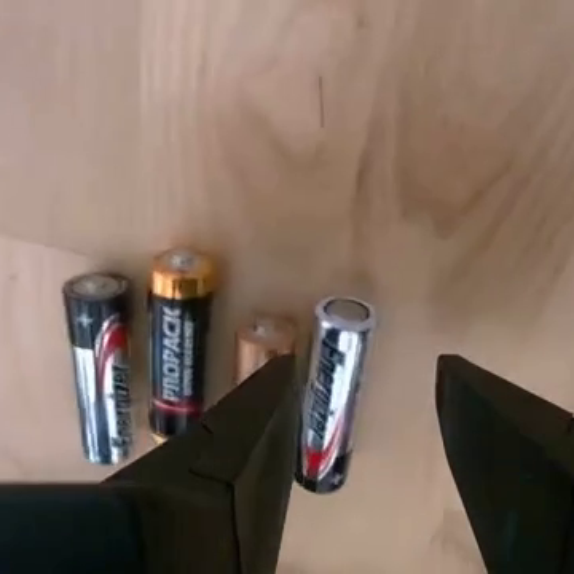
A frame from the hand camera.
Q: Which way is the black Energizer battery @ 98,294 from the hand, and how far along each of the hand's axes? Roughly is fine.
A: Left 6 cm; up 2 cm; forward 1 cm.
